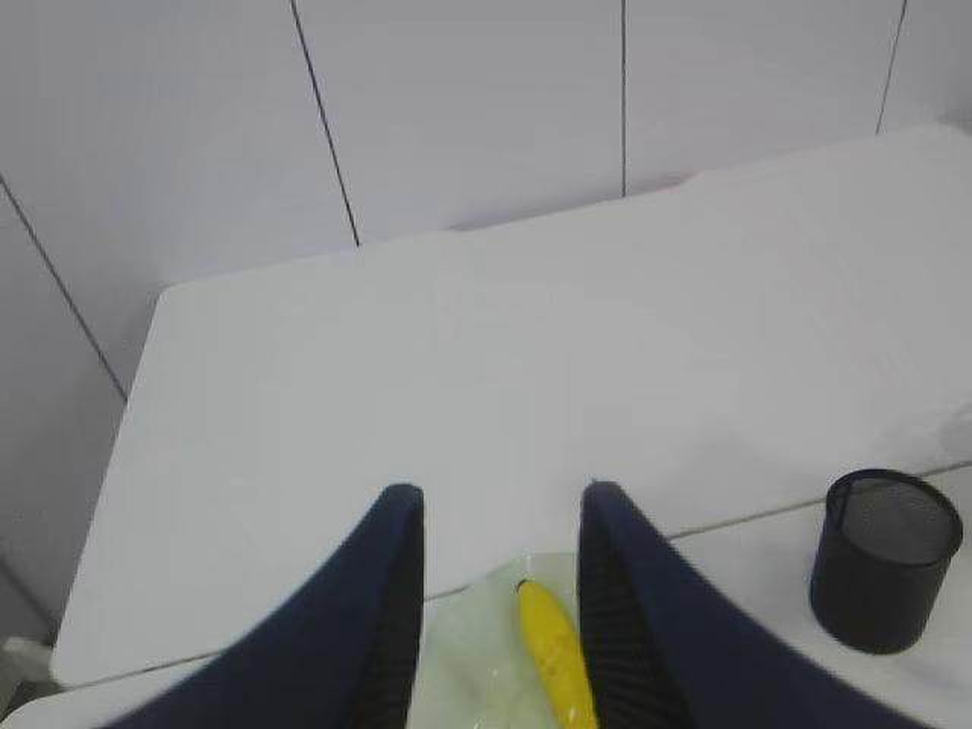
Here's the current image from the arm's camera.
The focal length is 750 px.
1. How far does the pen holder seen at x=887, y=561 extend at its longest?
Looks like 0.127 metres.
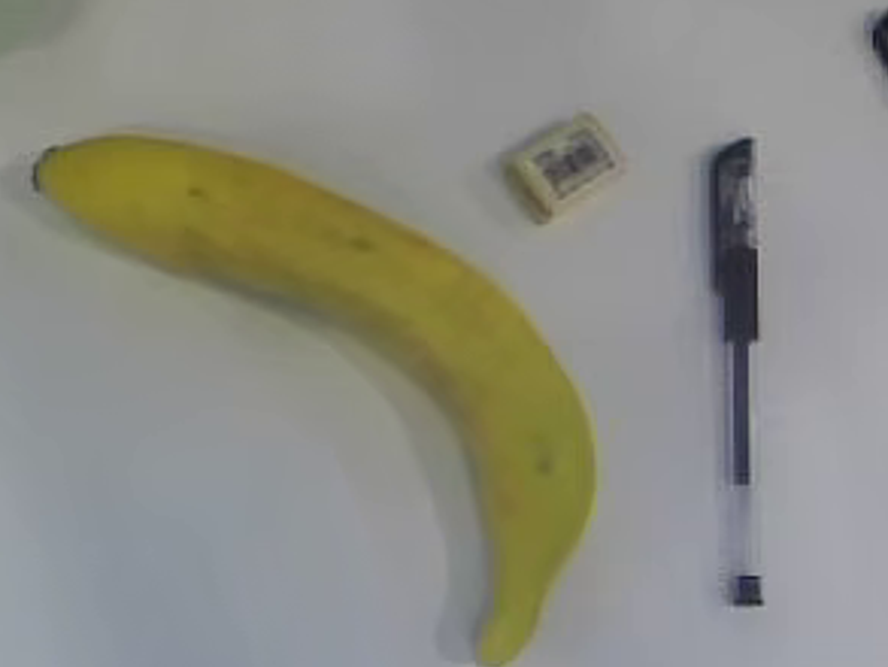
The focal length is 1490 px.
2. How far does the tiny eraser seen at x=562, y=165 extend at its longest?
Looks like 0.035 metres.
